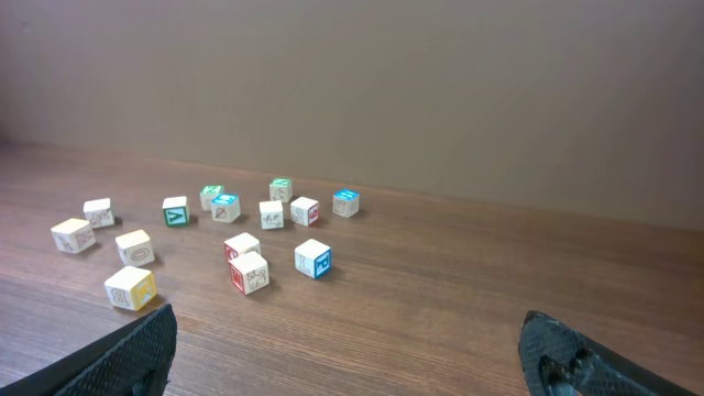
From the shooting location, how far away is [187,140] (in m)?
0.716

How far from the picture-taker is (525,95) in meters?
0.524

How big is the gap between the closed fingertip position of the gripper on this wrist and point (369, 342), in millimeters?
250

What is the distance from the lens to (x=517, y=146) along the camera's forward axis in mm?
557

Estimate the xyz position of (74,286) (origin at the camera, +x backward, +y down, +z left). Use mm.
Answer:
(-376, 96, 292)

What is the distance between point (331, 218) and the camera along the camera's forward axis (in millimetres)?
535

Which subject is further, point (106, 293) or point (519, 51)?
point (519, 51)

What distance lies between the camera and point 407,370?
0.979 ft

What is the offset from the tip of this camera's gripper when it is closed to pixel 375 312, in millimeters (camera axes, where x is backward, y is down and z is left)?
(-262, 82, -27)

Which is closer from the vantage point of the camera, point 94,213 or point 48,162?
point 94,213

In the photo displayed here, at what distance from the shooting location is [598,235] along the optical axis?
0.507 meters

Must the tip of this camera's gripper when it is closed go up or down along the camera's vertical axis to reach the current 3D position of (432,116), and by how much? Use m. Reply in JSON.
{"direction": "up", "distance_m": 0.164}

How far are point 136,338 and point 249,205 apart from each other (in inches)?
19.67

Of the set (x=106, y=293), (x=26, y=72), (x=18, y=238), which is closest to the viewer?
(x=106, y=293)

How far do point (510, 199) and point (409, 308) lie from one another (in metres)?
0.329

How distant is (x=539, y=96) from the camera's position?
0.520 m

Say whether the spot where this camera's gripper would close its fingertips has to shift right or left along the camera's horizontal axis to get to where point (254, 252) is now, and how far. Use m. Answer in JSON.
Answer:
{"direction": "left", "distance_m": 0.104}

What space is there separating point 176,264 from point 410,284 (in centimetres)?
27.3

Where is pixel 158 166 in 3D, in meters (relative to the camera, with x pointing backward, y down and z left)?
(-0.703, -0.060, 0.376)

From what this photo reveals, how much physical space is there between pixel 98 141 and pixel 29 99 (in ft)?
0.589

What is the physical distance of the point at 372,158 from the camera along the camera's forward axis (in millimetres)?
630

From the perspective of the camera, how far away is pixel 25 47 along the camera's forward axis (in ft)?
2.372

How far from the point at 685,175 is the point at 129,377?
693 millimetres

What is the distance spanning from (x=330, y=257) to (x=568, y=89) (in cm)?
41.4

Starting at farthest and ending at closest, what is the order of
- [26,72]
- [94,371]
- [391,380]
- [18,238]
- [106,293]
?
[26,72] → [18,238] → [106,293] → [391,380] → [94,371]

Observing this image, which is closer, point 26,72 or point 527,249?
point 527,249

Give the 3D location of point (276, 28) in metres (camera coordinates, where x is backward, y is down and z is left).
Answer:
(-0.579, -0.275, 0.117)
